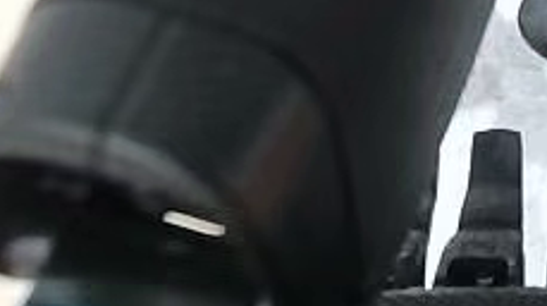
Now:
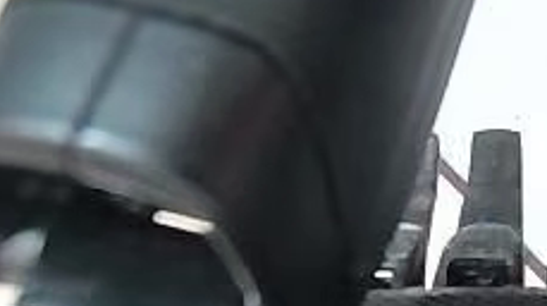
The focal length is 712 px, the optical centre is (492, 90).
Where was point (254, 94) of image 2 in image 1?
on the gripper
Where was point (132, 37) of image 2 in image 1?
moved
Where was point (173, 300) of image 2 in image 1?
on the gripper
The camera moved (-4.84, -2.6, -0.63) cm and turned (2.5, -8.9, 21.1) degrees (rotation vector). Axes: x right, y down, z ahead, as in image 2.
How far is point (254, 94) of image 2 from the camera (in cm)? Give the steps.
Match in image 1: it moves with the camera, so can't triangulate
Depth: about 4.3 cm
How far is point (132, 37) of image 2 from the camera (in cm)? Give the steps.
Match in image 1: it moved, so can't triangulate
Depth: about 4.3 cm
